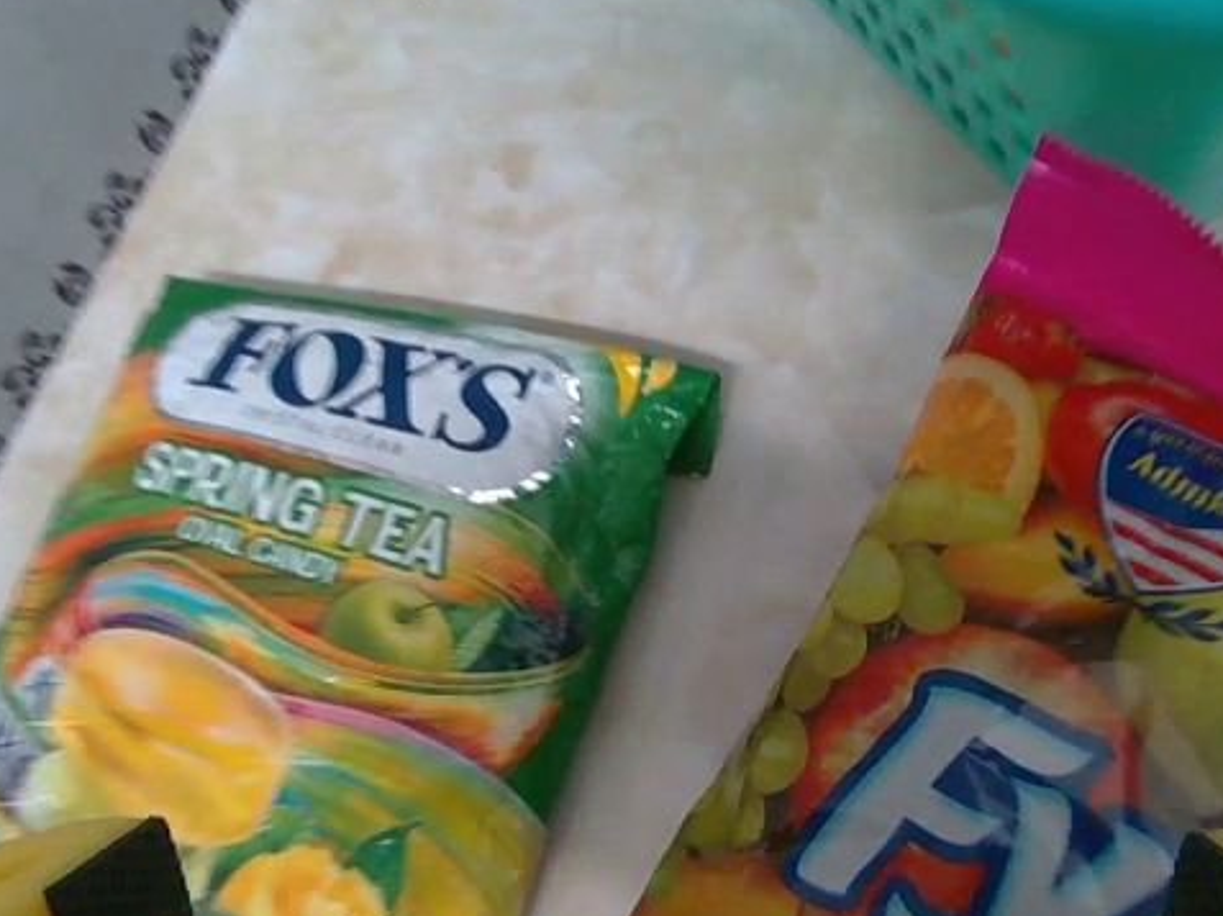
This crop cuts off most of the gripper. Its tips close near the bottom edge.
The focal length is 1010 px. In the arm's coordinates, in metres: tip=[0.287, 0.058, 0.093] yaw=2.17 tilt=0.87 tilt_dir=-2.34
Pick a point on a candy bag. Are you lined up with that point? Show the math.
Candy bag: pixel (308, 629)
Going straight down, the gripper lands at: (742, 889)
Gap right in the image ~ -0.080 m
Gap up in the image ~ 0.044 m
Image right, in the arm's axes = (cos(yaw), sin(yaw)) = (cos(2.17), sin(2.17)) = (-0.564, 0.826)
Image up, in the arm's axes = (-sin(yaw), cos(yaw)) = (-0.826, -0.564)
Move = gap right * image right + gap up * image up = -0.080 * (-0.564, 0.826) + 0.044 * (-0.826, -0.564) = (0.009, -0.091) m
Target = tip + move = (0.287, 0.058) + (0.009, -0.091) = (0.296, -0.033) m
Length of the move = sqrt(0.009**2 + (-0.091)**2) = 0.091 m
Lined up (within 0.02 m)? 0.091 >= 0.02, so no
